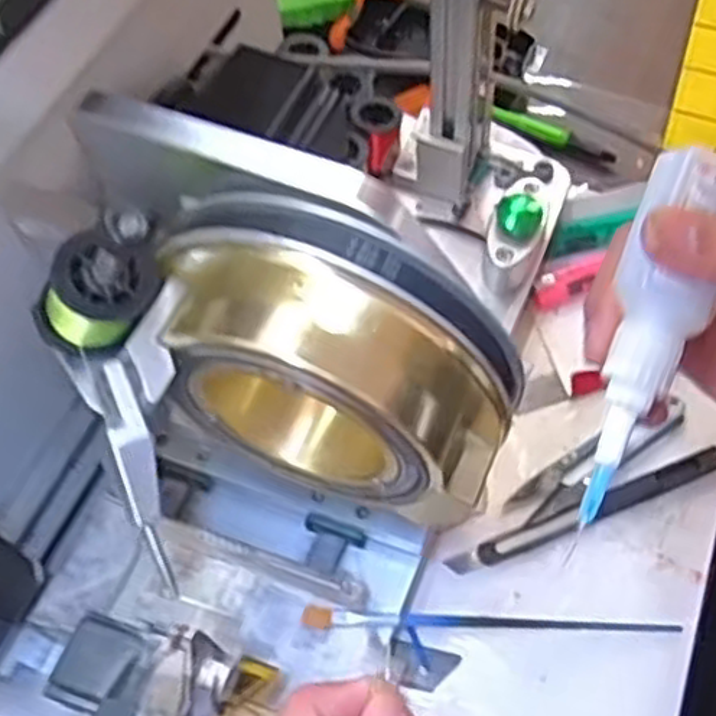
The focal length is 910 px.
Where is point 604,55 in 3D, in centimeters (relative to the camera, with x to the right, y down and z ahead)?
(15.9, -19.6, 56.8)

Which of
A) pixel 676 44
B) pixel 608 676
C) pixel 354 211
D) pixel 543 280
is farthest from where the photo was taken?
pixel 676 44

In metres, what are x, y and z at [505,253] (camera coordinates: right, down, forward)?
(0.073, -0.051, 0.437)

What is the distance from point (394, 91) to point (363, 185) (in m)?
0.31

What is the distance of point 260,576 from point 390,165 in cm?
22.2

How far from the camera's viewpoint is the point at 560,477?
0.42 m

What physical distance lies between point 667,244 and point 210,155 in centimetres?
13.2

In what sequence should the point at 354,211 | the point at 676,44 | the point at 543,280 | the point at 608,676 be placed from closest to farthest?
the point at 354,211 → the point at 608,676 → the point at 543,280 → the point at 676,44

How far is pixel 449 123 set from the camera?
452mm

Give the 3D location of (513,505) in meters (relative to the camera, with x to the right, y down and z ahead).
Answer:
(0.073, 0.069, 0.421)

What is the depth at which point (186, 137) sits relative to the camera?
265 millimetres

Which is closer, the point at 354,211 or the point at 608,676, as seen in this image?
the point at 354,211

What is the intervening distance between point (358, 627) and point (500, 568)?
0.233ft

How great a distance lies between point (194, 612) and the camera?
0.39m

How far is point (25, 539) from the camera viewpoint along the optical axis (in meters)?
0.41

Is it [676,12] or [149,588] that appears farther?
[676,12]

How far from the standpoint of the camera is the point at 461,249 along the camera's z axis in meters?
0.47

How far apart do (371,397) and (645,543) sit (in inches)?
8.28

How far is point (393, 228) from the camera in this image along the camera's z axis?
0.25 m

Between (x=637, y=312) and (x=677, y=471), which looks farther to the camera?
(x=677, y=471)

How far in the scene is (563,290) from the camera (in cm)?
47.0

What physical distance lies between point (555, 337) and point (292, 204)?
0.24m

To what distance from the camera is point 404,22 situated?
56.8 cm
